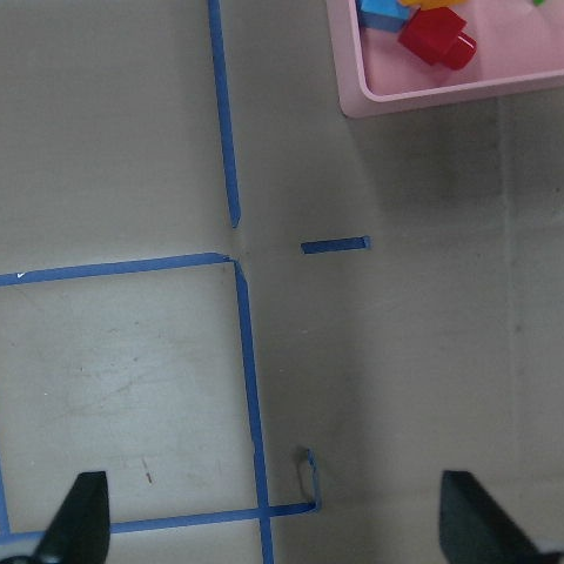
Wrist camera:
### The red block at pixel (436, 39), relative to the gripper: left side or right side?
Right.

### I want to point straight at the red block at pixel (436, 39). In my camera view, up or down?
Up.

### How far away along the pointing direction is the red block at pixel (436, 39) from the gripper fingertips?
About 30.8 centimetres.

